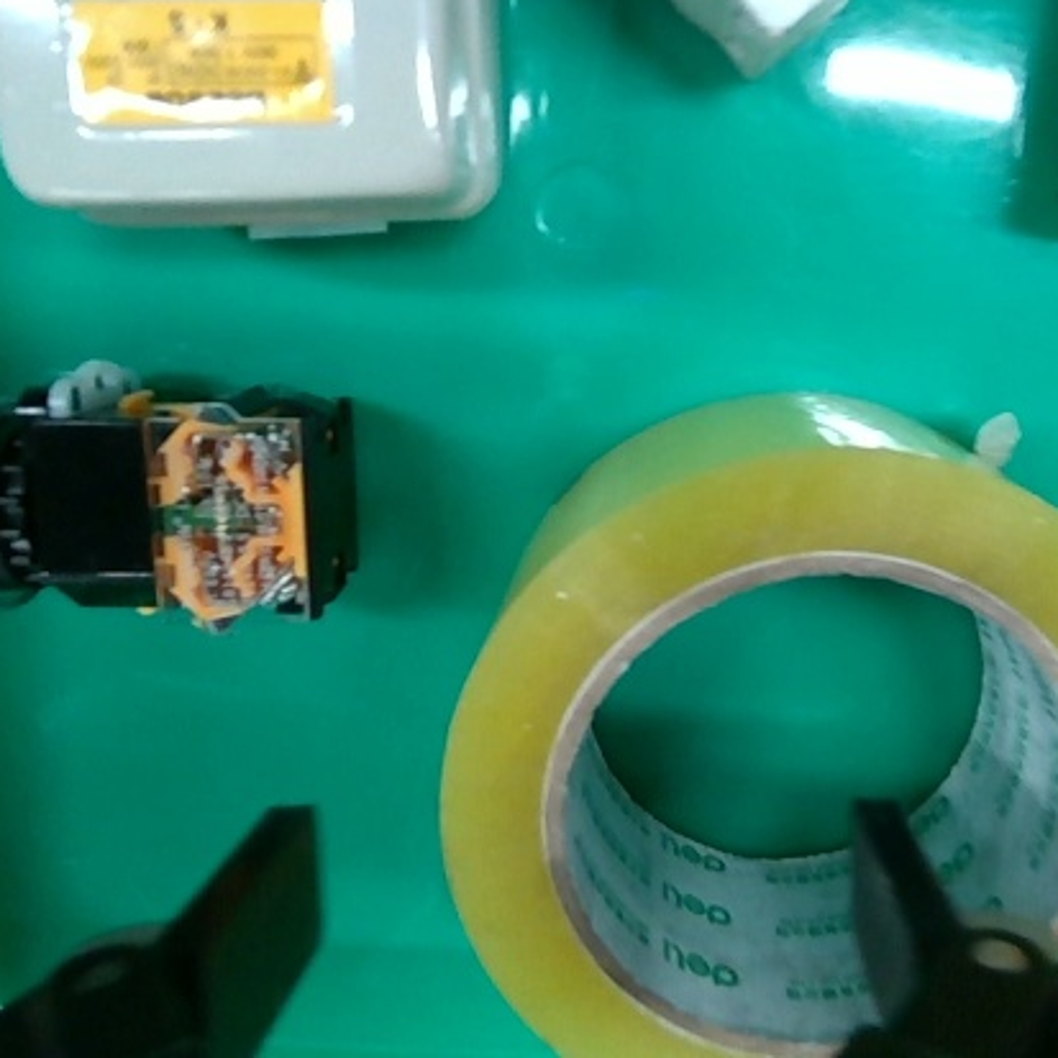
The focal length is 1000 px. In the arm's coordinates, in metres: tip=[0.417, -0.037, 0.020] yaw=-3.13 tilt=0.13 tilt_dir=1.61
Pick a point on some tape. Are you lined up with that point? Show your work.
Tape: pixel (634, 941)
Spot straight below the gripper: (588, 829)
Gap right in the image ≈ 0.008 m
Gap up in the image ≈ -0.013 m
Image right, in the arm's axes = (cos(yaw), sin(yaw)) = (cos(-3.13), sin(-3.13)) = (-1.000, -0.012)
Image up, in the arm's axes = (-sin(yaw), cos(yaw)) = (0.012, -1.000)
Move = gap right × image right + gap up × image up = 0.008 × (-1.000, -0.012) + (-0.013) × (0.012, -1.000) = (-0.008, 0.013) m
New position = tip + move = (0.417, -0.037) + (-0.008, 0.013) = (0.409, -0.024) m
Distance to move = √((-0.008)² + 0.013²) = 0.015 m
Lined up (within 0.02 m)? 0.015 < 0.02, so yes
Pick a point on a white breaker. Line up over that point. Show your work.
White breaker: pixel (236, 21)
Spot straight below the gripper: (588, 829)
Gap right in the image ≈ -0.036 m
Gap up in the image ≈ 0.121 m
Image right, in the arm's axes = (cos(yaw), sin(yaw)) = (cos(-3.13), sin(-3.13)) = (-1.000, -0.012)
Image up, in the arm's axes = (-sin(yaw), cos(yaw)) = (0.012, -1.000)
Move = gap right × image right + gap up × image up = -0.036 × (-1.000, -0.012) + 0.121 × (0.012, -1.000) = (0.037, -0.121) m
New position = tip + move = (0.417, -0.037) + (0.037, -0.121) = (0.454, -0.158) m
Distance to move = √(0.037² + (-0.121)²) = 0.127 m
Lined up before moving (within 0.02 m)? 0.127 ≥ 0.02, so no
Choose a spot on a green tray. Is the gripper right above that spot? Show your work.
Green tray: pixel (703, 236)
Spot straight below the gripper: (588, 829)
Gap right in the image ≈ 0.021 m
Gap up in the image ≈ 0.095 m
Image right, in the arm's axes = (cos(yaw), sin(yaw)) = (cos(-3.13), sin(-3.13)) = (-1.000, -0.012)
Image up, in the arm's axes = (-sin(yaw), cos(yaw)) = (0.012, -1.000)
Move = gap right × image right + gap up × image up = 0.021 × (-1.000, -0.012) + 0.095 × (0.012, -1.000) = (-0.020, -0.095) m
New position = tip + move = (0.417, -0.037) + (-0.020, -0.095) = (0.397, -0.132) m
Distance to move = √((-0.020)² + (-0.095)²) = 0.097 m
Lined up (within 0.02 m)? 0.097 ≥ 0.02, so no
